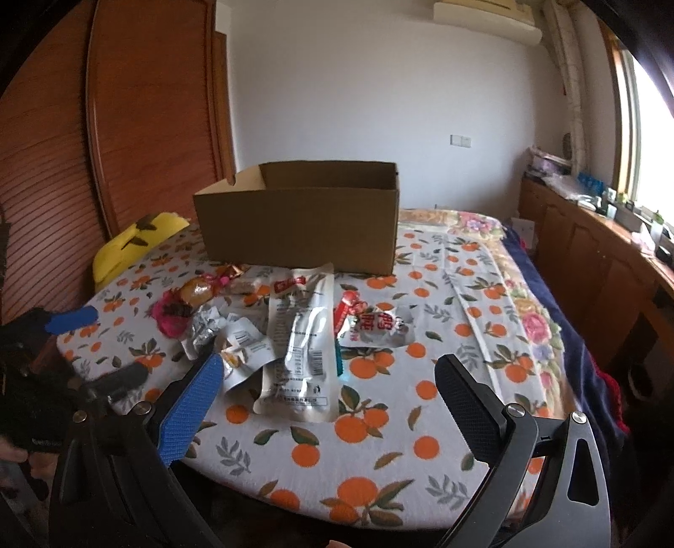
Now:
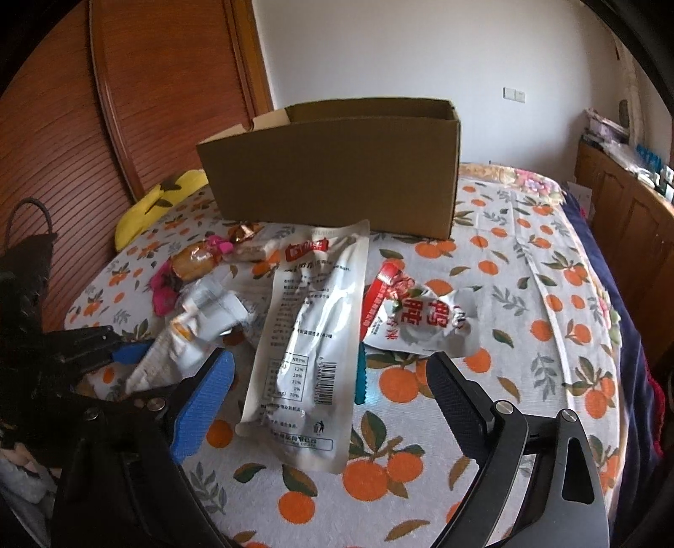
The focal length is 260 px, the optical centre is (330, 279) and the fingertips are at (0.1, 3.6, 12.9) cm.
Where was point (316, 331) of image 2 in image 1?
[306, 332]
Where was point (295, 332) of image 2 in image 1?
[293, 333]
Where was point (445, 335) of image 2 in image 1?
[390, 335]
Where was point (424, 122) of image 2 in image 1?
[371, 191]
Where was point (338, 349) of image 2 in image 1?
[322, 343]
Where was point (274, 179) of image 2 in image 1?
[257, 230]
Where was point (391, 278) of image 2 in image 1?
[351, 301]
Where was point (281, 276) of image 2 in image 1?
[274, 302]
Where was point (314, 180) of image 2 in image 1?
[289, 232]
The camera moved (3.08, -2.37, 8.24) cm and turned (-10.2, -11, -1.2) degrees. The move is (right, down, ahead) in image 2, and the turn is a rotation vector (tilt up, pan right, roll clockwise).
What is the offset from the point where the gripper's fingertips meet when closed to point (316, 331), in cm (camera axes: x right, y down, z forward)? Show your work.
Same point in image 1: (306, 332)
Lens distortion: small
Corrected for the turn = (306, 332) rotated by (10.2, 11, 1.2) degrees = (356, 285)
Disparity in y = 285 - 331 = -46 px
Pixels from centre = 285 - 279 = 6 px
Depth = (focal length * move down - pixels from centre * move ahead) / disparity = (260 * (-2.37) - 6 * 8.24) / (-46) = (-616.2 - 49.44) / (-46) = -665.64 / (-46) = 14.5 cm
Right of the camera = (x - centre x) * depth / focal length = (316 - 330) * 14.5 / 260 = -0.8 cm
Down from the camera = (y - centre y) * depth / focal length = (331 - 279) * 14.5 / 260 = 2.9 cm
Offset = (right, down, depth) - fingertips = (-0.8, 2.9, 14.5) - (0.1, 3.6, 12.9) = (-0.9, -0.7, 1.6) cm
Between the fingers? no
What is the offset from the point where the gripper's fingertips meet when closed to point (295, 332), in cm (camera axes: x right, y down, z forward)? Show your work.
Same point in image 1: (293, 333)
Lens distortion: small
Corrected for the turn = (293, 333) rotated by (10.2, 11, 1.2) degrees = (343, 285)
Disparity in x = 343 - 295 = 48 px
Pixels from centre = 343 - 330 = 13 px
Depth = (focal length * move right - pixels from centre * move ahead) / disparity = (260 * 3.08 - 13 * 8.24) / 48 = (800.8 - 107.12) / 48 = 693.68 / 48 = 14.5 cm
Right of the camera: about -2.0 cm
Down from the camera: about 3.1 cm
Offset = (right, down, depth) - fingertips = (-2.0, 3.1, 14.5) - (0.1, 3.6, 12.9) = (-2.1, -0.5, 1.6) cm
Between the fingers? no
